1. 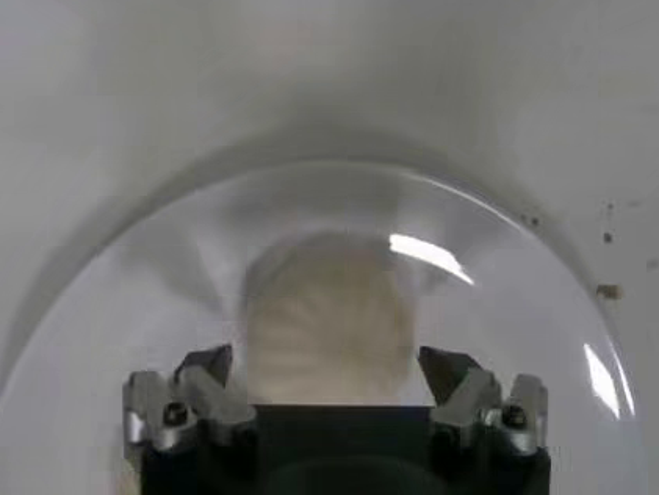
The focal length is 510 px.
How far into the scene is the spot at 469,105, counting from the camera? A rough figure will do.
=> Approximately 27 cm.
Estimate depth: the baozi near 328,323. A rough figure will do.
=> The camera is 25 cm from the baozi near 328,323.
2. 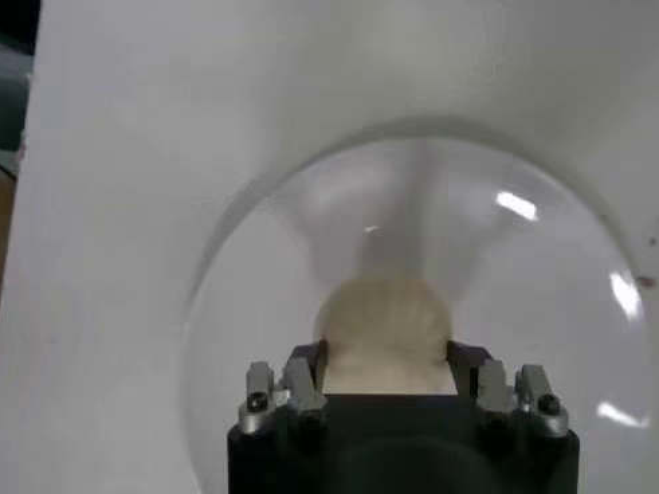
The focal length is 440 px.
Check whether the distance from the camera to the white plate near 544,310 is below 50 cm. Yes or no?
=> Yes
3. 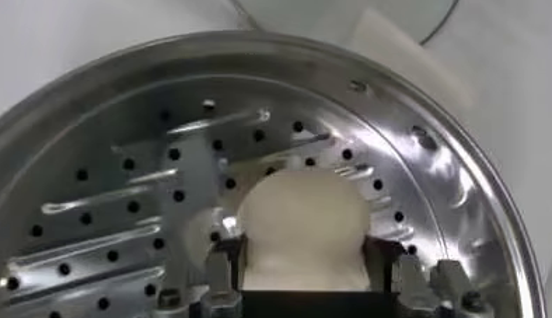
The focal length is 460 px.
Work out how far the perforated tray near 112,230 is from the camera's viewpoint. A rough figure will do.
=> Around 25 cm.
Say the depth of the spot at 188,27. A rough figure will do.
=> Close to 40 cm.
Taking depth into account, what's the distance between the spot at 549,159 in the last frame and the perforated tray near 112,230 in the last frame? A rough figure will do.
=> Approximately 46 cm.
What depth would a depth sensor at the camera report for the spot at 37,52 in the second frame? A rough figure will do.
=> I'd say 32 cm.
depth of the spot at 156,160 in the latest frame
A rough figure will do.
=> Around 26 cm.
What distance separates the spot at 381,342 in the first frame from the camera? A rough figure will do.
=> 25 cm from the camera.
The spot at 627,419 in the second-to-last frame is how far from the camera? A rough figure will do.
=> Somewhere near 30 cm.
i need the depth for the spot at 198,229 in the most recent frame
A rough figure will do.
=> Roughly 28 cm from the viewpoint.
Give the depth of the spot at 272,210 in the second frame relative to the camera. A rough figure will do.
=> Depth: 30 cm.
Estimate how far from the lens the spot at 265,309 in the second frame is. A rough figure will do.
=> The spot at 265,309 in the second frame sits about 31 cm away.
